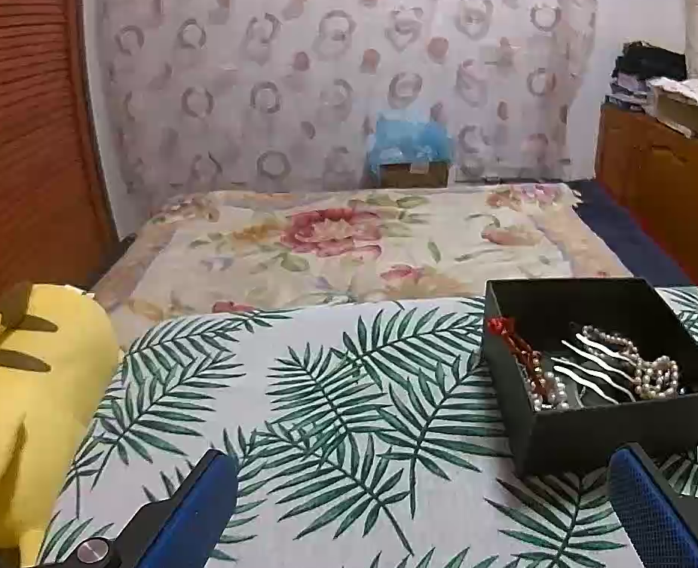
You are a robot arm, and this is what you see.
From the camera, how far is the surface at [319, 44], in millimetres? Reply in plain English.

The range from the camera to the surface at [319, 44] is 1853 millimetres.

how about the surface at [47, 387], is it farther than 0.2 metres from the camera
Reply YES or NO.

YES

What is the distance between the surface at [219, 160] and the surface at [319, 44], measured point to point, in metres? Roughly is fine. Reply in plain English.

The 3D distance between the surface at [219, 160] and the surface at [319, 44] comes to 0.70 metres.

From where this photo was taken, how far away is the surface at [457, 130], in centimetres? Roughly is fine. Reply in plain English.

The surface at [457, 130] lies at roughly 205 centimetres from the camera.

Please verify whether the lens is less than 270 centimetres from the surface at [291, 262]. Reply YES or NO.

YES

